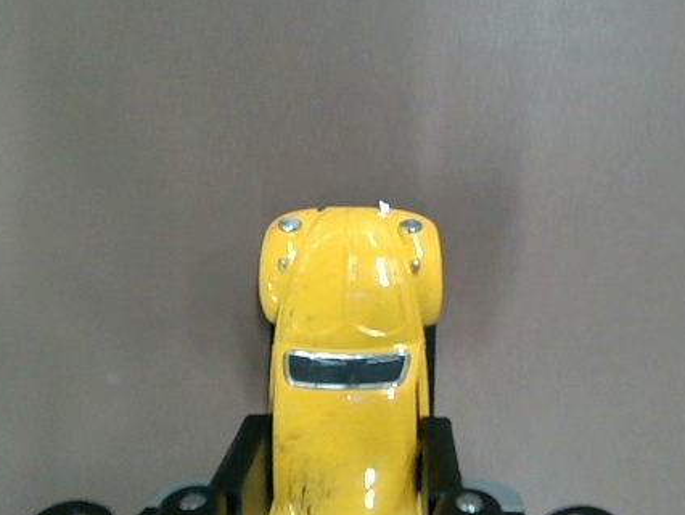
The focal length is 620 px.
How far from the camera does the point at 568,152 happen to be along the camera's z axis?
173mm

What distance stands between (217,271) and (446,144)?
0.246ft

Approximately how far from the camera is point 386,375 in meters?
0.147

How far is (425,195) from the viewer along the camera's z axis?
17.7cm

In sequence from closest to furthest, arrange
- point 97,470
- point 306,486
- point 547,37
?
point 306,486 → point 547,37 → point 97,470

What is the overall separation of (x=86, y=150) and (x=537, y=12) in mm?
134

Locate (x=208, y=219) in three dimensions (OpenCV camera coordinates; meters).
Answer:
(-0.038, -0.011, 0.181)

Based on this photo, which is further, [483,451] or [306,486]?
[483,451]

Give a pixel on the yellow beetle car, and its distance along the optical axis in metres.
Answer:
[348,391], 0.147 metres

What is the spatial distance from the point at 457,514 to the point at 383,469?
0.115ft

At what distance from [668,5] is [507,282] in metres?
0.092

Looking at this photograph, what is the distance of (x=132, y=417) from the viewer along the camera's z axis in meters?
0.189

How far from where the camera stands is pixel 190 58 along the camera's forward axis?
0.176 meters

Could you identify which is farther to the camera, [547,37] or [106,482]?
[106,482]

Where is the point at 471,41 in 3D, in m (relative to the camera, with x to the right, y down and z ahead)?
(0.037, -0.061, 0.171)

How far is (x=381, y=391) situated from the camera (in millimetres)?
147

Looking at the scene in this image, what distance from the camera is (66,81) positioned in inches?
7.06

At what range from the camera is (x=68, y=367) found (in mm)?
188
